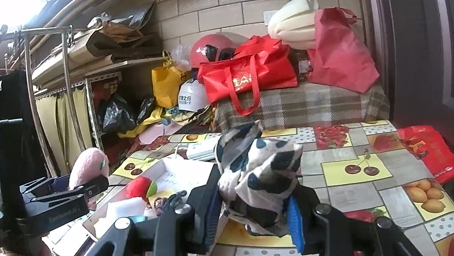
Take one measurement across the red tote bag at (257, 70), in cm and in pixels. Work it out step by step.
True size ≈ 37.8 cm
Edge pixels: (208, 97), (287, 55)
Apparent size = √((287 − 208)² + (97 − 55)²) = 89 px
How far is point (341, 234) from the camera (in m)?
0.062
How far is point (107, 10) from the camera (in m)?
1.186
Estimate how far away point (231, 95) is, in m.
0.819
